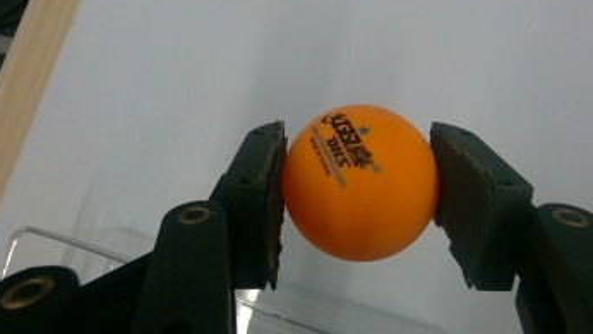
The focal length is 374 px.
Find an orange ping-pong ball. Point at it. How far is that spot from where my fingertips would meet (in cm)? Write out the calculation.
Where the fingertips would meet: at (357, 153), depth ≈ 11.4 cm
Orange ping-pong ball: at (360, 182), depth ≈ 7.4 cm
Ahead = object depth − fingertip depth = 7.4 − 11.4 = -4.0 cm
Right of the fingertips ≈ -0.3 cm
Down from the fingertips ≈ 0.3 cm
Straight-line distance = √(ahead² + right² + down²) = √((-4.0)² + (-0.3)² + 0.3²) = 4.0 cm
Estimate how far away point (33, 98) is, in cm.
36.1
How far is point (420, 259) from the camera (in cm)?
23.5
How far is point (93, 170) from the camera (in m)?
0.309
